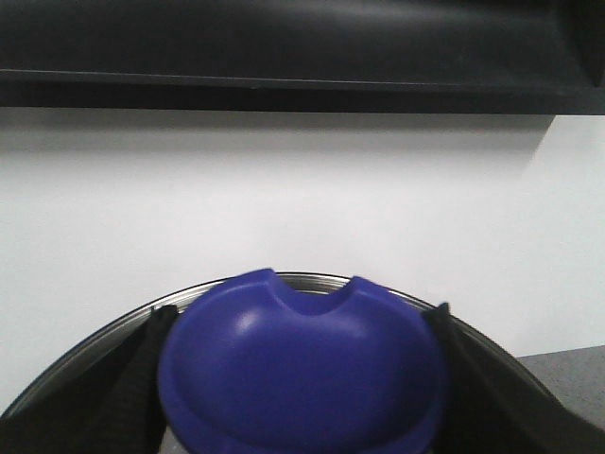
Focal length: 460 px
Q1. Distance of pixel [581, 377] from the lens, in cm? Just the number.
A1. 52.8

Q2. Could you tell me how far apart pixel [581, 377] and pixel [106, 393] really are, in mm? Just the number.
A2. 593

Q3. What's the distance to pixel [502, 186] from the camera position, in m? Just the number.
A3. 0.479

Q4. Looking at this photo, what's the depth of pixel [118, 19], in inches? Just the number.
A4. 12.1

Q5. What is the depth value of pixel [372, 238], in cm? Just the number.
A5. 46.1

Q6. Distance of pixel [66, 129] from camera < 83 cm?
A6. Yes

